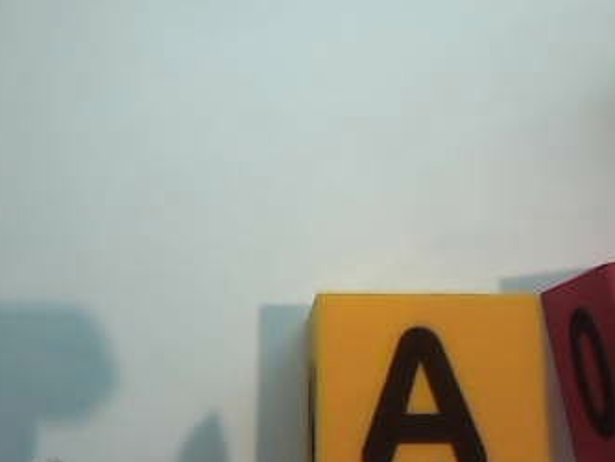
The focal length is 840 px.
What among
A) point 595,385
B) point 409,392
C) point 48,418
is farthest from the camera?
point 48,418

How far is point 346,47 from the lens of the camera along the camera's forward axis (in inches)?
9.98

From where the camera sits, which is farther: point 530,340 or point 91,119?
point 91,119

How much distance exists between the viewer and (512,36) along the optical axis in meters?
0.257

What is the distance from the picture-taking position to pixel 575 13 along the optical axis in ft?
0.849

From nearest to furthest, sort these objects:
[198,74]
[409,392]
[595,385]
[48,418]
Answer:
[409,392], [595,385], [48,418], [198,74]

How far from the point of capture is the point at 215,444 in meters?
0.228

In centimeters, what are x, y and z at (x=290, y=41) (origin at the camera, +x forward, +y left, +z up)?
(25.3, 0.5, 5.8)

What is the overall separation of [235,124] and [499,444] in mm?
119

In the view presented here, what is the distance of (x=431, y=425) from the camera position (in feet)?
0.595

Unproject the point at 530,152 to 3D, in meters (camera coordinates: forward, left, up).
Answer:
(0.249, -0.067, 0.024)

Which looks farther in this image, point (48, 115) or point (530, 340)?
point (48, 115)

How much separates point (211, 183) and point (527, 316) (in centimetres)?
10.0

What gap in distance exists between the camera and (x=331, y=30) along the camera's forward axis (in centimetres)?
25.5

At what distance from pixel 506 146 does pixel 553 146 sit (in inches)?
0.55

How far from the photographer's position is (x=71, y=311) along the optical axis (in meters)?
0.234

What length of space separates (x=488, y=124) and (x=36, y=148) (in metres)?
0.133

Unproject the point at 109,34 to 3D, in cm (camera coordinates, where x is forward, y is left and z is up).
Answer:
(25.2, 6.0, 6.0)

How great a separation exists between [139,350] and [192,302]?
0.019 meters

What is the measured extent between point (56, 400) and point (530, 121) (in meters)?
0.157

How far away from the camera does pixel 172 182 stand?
0.797 feet

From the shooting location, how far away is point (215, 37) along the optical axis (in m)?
0.253

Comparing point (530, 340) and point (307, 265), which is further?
point (307, 265)
